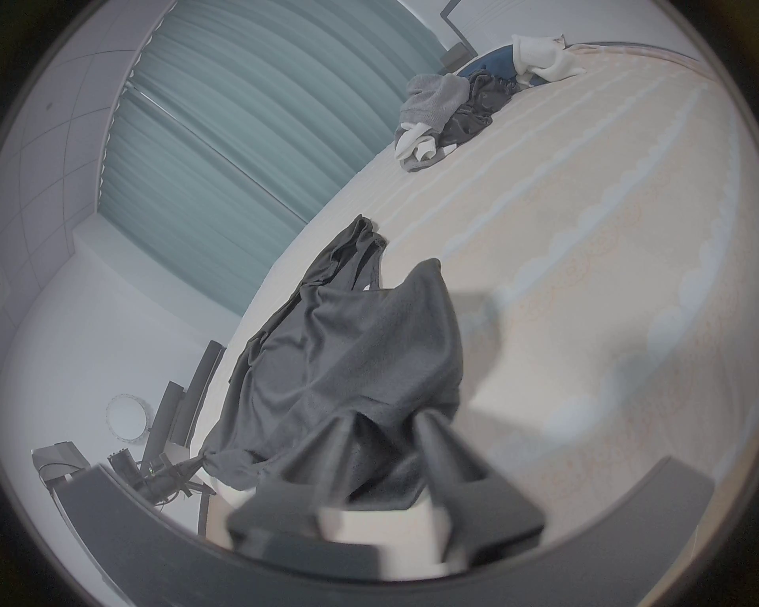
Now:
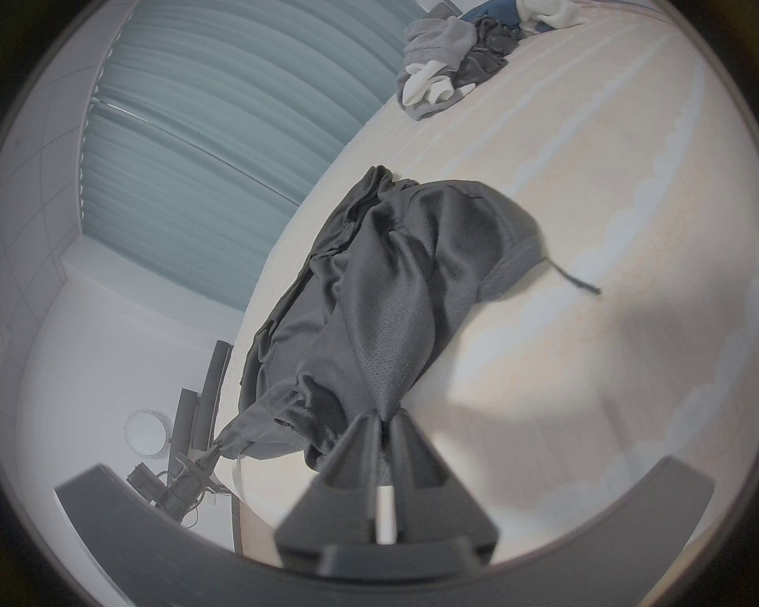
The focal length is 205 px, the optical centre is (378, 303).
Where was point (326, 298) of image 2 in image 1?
[308, 322]
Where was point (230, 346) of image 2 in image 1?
[222, 348]
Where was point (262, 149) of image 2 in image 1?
[278, 165]
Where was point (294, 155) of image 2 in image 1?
[306, 175]
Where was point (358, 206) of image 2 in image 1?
[342, 249]
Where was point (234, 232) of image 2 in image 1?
[241, 239]
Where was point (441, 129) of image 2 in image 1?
[418, 188]
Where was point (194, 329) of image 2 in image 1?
[190, 325]
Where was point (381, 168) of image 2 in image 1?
[363, 220]
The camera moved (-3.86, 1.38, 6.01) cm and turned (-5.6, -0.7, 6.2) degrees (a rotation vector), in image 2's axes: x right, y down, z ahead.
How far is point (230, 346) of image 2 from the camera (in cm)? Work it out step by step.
Match in image 1: (222, 348)
Lens distortion: too large to triangulate
Depth ≈ 202.3 cm
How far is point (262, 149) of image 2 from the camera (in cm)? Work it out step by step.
Match in image 1: (278, 165)
Lens distortion: too large to triangulate
Depth ≈ 112.6 cm
